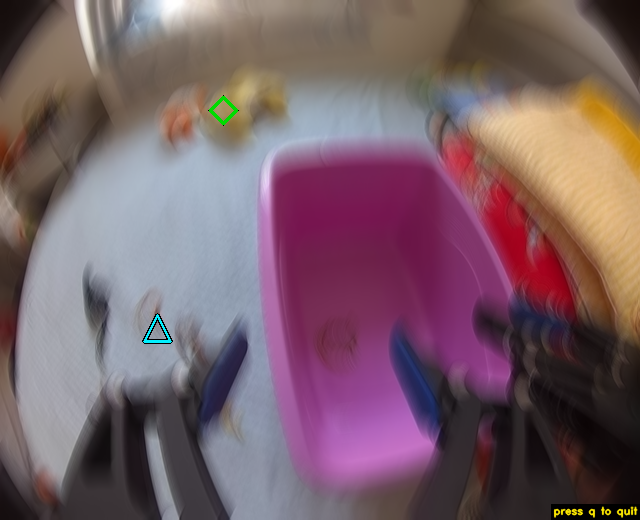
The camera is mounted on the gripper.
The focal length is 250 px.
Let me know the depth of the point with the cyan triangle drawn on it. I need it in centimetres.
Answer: 35.5 cm
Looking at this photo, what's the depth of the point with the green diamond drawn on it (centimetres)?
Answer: 52.5 cm
